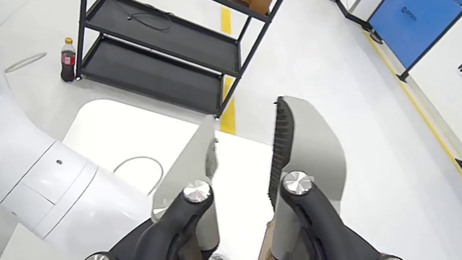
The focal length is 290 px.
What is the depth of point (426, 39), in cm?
318.6
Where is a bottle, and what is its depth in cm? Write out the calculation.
Location: (68, 59)
Edge pixels: (67, 37), (67, 81)
Span in the image = 81 − 37 = 44 px
Real span ≈ 19.3 cm
Depth = focal length × real span / span in the image = 290 × 19.3 / 44 = 127.2 cm
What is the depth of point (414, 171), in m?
2.088
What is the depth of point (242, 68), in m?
1.358
